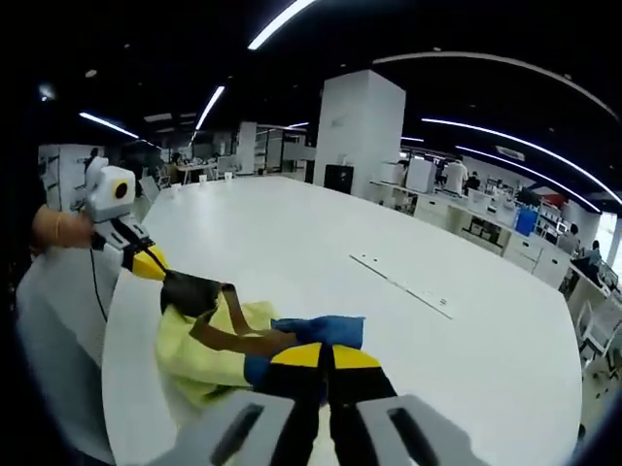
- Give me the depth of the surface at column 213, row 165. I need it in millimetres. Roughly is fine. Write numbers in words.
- Four thousand two hundred sixty-seven millimetres
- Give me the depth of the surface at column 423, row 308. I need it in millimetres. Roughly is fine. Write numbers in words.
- Three hundred forty-four millimetres
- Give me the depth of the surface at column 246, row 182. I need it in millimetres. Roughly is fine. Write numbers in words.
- One thousand four hundred forty-two millimetres
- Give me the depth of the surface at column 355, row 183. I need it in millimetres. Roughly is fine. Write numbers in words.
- Two thousand eight hundred eighty millimetres
